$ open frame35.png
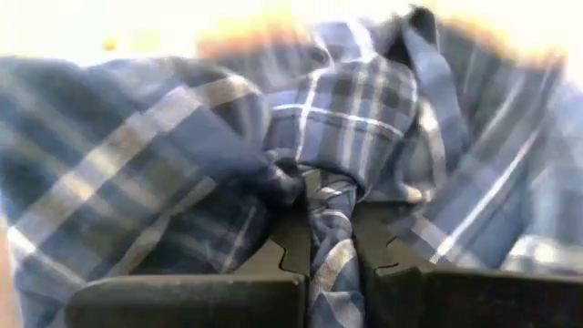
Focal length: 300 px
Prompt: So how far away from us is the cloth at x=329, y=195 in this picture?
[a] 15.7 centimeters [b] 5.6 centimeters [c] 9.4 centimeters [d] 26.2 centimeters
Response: [c] 9.4 centimeters

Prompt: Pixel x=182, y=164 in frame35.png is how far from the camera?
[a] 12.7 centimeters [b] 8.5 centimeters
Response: [b] 8.5 centimeters

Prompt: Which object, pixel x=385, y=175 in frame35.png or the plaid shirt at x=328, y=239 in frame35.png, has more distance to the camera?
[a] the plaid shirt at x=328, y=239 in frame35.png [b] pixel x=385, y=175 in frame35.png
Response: [b] pixel x=385, y=175 in frame35.png

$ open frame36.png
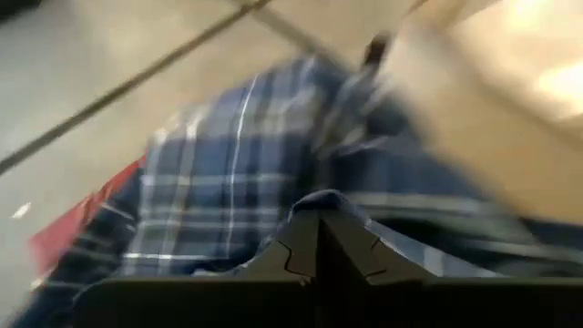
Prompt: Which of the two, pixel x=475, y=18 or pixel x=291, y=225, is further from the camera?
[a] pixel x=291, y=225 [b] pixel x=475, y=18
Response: [b] pixel x=475, y=18

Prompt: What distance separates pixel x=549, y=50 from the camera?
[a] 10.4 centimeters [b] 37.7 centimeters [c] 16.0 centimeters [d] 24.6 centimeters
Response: [d] 24.6 centimeters

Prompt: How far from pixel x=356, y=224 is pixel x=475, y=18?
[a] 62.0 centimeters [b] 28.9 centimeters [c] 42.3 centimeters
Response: [b] 28.9 centimeters

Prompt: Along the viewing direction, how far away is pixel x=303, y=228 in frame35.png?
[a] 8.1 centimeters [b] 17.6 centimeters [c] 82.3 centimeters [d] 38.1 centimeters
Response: [a] 8.1 centimeters

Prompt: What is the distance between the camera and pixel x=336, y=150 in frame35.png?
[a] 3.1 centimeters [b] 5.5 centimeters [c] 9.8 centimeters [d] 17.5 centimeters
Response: [c] 9.8 centimeters

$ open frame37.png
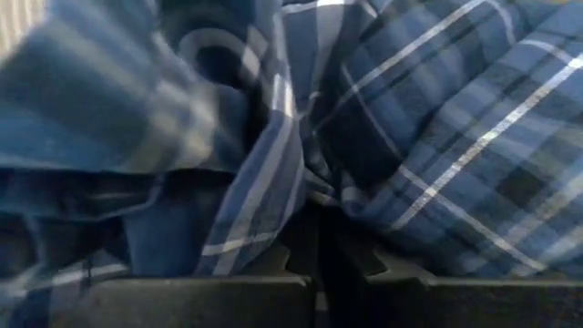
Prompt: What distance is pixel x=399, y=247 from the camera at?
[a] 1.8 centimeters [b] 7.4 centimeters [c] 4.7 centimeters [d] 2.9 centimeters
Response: [b] 7.4 centimeters

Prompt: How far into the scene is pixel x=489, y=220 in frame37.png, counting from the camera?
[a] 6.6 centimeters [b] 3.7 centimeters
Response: [a] 6.6 centimeters

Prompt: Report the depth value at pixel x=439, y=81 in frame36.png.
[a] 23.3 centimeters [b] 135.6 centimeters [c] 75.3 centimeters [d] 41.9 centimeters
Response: [a] 23.3 centimeters

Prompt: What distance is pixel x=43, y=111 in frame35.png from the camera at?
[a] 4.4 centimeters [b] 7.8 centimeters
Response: [b] 7.8 centimeters

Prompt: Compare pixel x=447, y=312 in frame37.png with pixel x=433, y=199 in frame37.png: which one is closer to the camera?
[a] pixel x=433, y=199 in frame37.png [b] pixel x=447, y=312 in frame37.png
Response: [b] pixel x=447, y=312 in frame37.png

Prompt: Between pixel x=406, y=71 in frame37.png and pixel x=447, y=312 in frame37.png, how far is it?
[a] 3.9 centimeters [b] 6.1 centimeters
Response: [b] 6.1 centimeters

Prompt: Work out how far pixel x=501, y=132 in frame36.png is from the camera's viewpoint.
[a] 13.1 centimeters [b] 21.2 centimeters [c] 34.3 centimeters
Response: [b] 21.2 centimeters

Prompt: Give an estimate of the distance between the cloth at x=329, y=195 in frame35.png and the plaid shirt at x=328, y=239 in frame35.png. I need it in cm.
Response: 1.6 centimeters

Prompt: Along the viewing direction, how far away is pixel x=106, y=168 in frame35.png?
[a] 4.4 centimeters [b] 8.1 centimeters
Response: [b] 8.1 centimeters

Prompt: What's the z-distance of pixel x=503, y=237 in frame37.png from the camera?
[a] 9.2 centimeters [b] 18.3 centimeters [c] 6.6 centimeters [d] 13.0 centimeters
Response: [c] 6.6 centimeters

